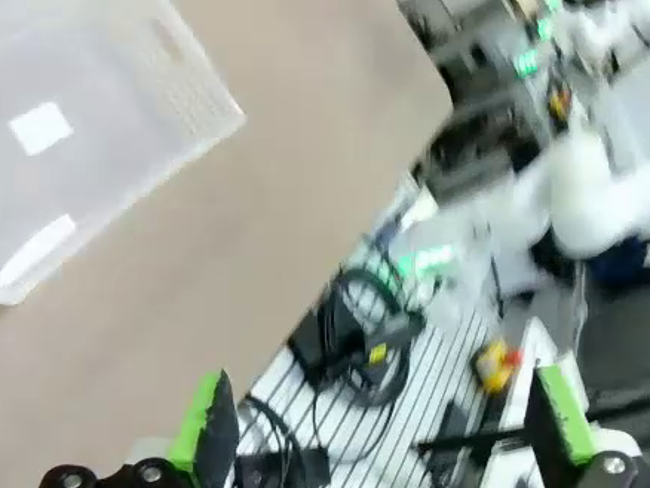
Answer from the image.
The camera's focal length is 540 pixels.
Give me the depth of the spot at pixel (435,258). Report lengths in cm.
It's about 100.2 cm away.
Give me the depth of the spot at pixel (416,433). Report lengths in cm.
It's about 86.5 cm away.
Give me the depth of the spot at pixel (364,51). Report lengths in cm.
It's about 83.0 cm away.
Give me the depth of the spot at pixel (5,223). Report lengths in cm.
It's about 36.8 cm away.
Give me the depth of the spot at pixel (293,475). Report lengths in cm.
It's about 63.8 cm away.
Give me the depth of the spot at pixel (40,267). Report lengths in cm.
It's about 38.1 cm away.
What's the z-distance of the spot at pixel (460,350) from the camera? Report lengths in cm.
103.7 cm from the camera.
